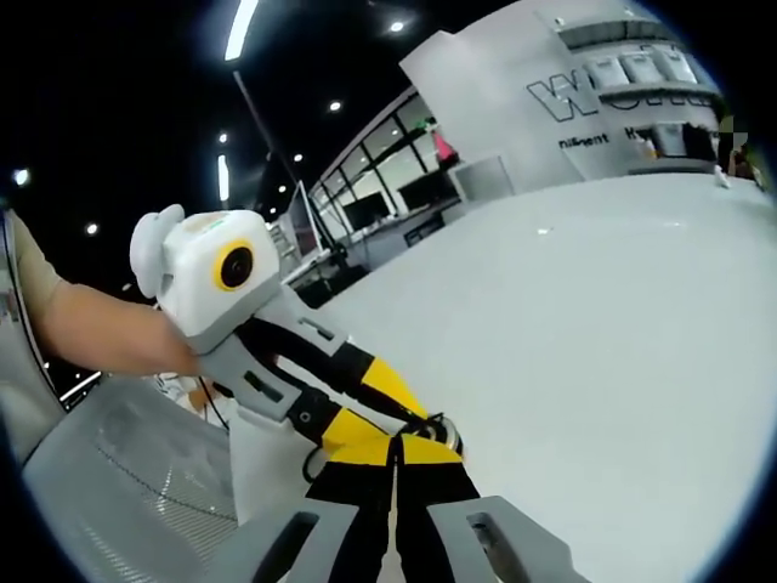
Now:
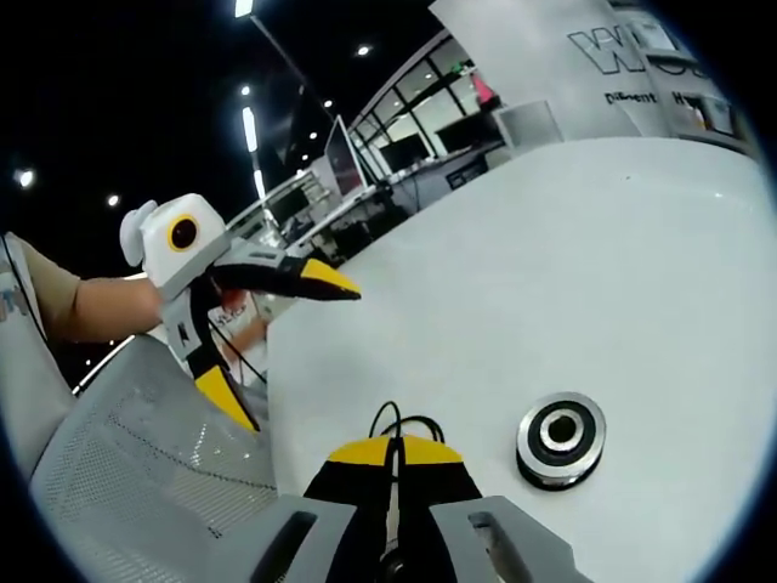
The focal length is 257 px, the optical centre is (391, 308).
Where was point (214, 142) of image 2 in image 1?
[189, 186]
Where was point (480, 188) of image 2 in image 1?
[423, 250]
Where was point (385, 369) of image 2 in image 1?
hidden
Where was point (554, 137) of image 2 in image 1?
[506, 191]
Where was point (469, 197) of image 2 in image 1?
[412, 259]
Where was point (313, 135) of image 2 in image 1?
[282, 188]
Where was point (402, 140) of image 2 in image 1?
[366, 197]
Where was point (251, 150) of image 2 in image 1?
[223, 198]
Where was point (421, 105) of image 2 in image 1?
[386, 162]
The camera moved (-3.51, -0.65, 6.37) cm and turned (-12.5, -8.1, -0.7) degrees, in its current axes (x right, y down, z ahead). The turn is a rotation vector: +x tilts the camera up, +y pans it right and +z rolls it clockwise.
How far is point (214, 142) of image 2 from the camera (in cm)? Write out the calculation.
Match in image 1: (189, 186)
Lens distortion: too large to triangulate
Depth by eye ≈ 207.0 cm
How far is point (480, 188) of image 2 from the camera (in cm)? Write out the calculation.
Match in image 1: (423, 250)
Lens distortion: too large to triangulate
Depth by eye ≈ 56.3 cm
